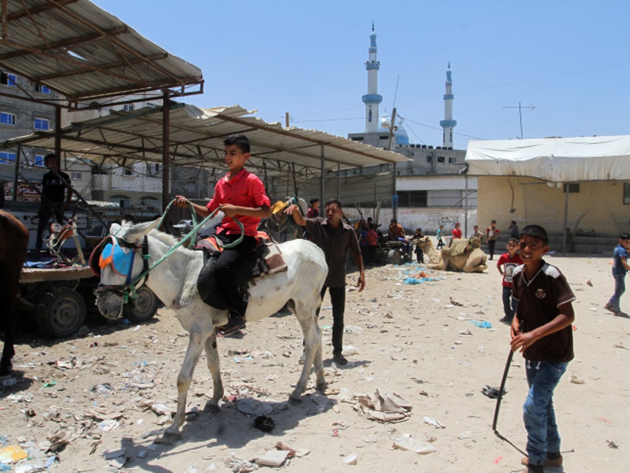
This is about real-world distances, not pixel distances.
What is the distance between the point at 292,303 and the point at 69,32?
19.5ft

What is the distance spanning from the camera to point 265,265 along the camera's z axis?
4.18 m

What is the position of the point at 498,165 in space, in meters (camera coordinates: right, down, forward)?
(8.32, -3.20, 22.16)

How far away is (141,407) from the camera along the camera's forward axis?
440cm

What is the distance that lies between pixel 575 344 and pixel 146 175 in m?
11.5

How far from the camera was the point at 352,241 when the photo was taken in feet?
19.8

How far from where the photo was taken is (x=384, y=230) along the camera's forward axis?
33.6m

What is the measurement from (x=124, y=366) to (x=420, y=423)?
3.50 metres

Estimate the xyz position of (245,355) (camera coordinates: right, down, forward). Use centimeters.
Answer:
(-88, 150, 615)

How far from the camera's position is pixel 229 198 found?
13.7 feet

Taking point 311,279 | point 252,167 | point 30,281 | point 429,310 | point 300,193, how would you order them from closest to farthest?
point 311,279 → point 30,281 → point 429,310 → point 252,167 → point 300,193

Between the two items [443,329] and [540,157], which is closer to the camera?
[443,329]

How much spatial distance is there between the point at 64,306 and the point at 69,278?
1.31 ft

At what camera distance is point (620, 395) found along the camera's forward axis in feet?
16.0

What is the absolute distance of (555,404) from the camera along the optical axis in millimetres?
4581

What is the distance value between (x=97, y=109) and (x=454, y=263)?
35.7 feet

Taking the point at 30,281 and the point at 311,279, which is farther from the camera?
the point at 30,281

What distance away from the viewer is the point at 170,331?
7.36m

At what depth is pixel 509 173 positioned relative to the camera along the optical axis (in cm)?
2209

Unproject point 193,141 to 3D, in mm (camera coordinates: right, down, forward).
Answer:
(-3192, -2513, 12754)

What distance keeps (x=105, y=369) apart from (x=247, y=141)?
3189mm

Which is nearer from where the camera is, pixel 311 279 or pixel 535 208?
pixel 311 279

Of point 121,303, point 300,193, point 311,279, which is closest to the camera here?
point 121,303
